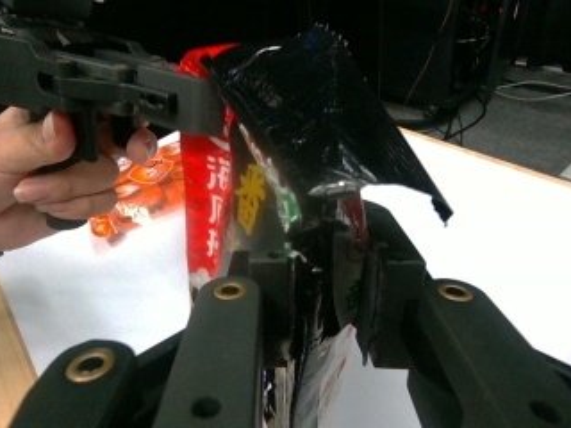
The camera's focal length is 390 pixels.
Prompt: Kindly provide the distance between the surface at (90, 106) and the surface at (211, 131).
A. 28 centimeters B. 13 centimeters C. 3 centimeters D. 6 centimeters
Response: D

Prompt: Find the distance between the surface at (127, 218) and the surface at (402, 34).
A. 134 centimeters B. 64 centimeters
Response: A

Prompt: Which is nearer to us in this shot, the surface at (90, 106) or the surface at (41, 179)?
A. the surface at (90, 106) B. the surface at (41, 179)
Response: A

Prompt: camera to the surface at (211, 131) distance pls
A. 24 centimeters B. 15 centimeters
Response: B

